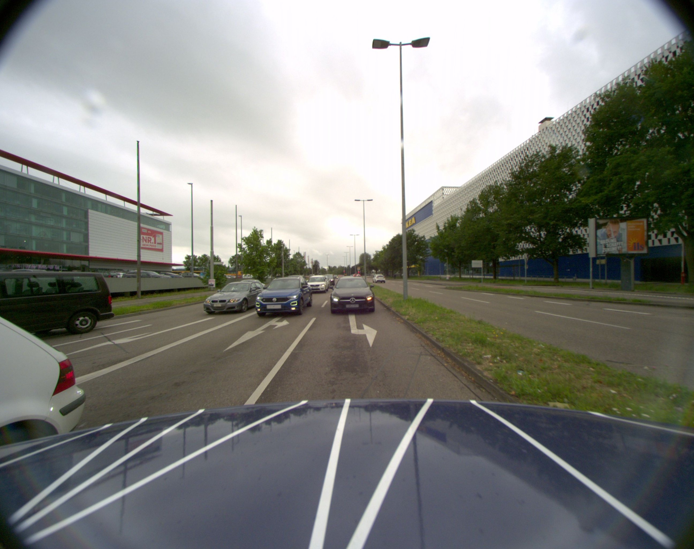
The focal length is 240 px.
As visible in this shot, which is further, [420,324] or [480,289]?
[480,289]

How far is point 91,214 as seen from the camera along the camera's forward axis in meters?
71.3

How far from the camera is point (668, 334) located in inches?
240

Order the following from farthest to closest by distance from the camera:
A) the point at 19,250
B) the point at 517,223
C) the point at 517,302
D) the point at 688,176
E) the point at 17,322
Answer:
1. the point at 19,250
2. the point at 517,223
3. the point at 688,176
4. the point at 517,302
5. the point at 17,322

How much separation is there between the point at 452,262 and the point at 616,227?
121 ft

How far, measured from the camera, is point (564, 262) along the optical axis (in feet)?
140

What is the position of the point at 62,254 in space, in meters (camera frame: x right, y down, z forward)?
(-68.58, -5.50, 58.47)

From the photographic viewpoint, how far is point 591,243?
17752 millimetres

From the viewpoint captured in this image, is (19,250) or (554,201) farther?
(19,250)

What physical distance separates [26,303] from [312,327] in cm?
757

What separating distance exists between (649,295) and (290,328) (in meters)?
21.7

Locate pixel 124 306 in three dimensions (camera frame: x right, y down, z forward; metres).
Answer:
(-12.94, 1.70, 14.07)

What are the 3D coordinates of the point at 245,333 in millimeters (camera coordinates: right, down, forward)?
(-3124, 1713, 7399)

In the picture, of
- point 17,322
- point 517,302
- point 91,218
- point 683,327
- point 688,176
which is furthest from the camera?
point 91,218

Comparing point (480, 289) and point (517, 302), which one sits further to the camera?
point (480, 289)

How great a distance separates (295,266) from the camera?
73.0 metres

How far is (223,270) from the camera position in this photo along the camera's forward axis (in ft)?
101

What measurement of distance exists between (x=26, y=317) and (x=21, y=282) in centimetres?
95

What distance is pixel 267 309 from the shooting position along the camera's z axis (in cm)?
914

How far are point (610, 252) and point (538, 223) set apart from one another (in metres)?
11.5

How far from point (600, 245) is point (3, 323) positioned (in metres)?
29.2

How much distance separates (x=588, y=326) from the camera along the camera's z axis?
283 inches

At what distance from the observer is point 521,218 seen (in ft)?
95.0
